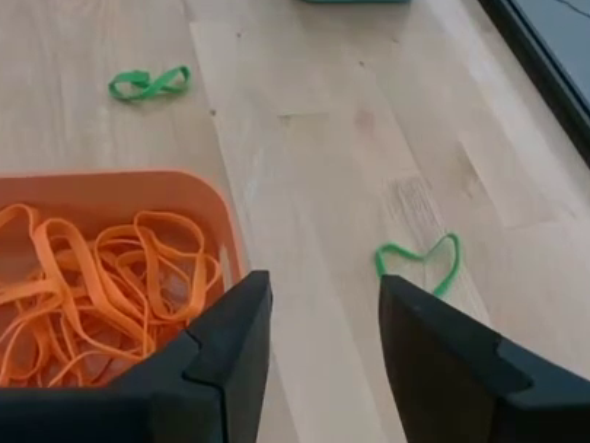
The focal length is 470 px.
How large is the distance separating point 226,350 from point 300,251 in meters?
0.219

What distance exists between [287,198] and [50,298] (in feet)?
0.494

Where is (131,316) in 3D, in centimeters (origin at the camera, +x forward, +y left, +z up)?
(21.0, 7.3, -4.2)

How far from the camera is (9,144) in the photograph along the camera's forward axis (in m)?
0.271

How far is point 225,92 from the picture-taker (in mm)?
333

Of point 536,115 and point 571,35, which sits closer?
point 536,115

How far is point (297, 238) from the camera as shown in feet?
0.953

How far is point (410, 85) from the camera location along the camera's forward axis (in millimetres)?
387

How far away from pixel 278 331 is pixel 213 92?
17.4 cm

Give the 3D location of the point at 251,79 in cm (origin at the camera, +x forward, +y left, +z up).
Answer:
(34.5, 3.3, 10.5)

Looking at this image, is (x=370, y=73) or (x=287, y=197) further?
(x=370, y=73)

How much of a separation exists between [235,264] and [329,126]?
0.165 metres

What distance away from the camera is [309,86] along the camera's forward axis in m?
0.356

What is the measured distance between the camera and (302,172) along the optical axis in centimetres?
31.5

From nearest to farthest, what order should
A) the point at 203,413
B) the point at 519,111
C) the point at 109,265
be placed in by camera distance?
the point at 203,413, the point at 109,265, the point at 519,111

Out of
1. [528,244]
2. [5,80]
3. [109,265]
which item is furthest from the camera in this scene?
[528,244]

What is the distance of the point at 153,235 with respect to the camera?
0.238 m

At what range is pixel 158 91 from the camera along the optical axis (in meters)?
0.314

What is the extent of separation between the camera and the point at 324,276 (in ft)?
0.927

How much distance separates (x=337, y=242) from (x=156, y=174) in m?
0.124

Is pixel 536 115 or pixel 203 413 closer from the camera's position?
pixel 203 413

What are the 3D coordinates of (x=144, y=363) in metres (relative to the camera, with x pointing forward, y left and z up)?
(0.064, 0.020, -0.019)

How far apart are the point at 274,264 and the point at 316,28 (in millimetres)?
221
